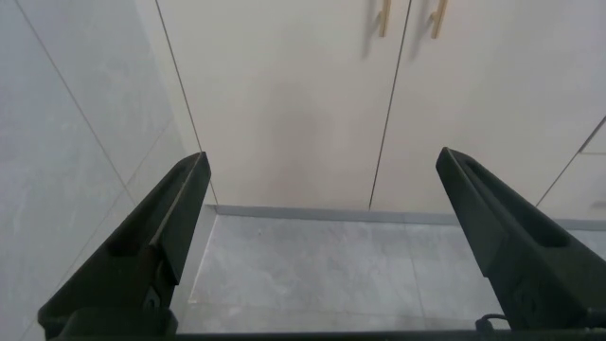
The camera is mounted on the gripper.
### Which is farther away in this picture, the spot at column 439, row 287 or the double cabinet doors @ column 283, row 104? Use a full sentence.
Of the pair the spot at column 439, row 287 and the double cabinet doors @ column 283, row 104, the one farther out is the spot at column 439, row 287.

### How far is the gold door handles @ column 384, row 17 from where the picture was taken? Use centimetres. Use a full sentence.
In this image, the depth of the gold door handles @ column 384, row 17 is roughly 46.3 cm.

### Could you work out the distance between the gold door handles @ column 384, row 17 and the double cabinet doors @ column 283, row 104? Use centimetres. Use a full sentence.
The actual distance between the gold door handles @ column 384, row 17 and the double cabinet doors @ column 283, row 104 is close to 23.6 cm.

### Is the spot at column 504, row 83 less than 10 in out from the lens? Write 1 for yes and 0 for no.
0

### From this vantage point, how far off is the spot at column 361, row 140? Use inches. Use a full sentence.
In camera coordinates, the spot at column 361, row 140 has a depth of 25.6 in.

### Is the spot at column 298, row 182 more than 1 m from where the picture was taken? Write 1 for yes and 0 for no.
0

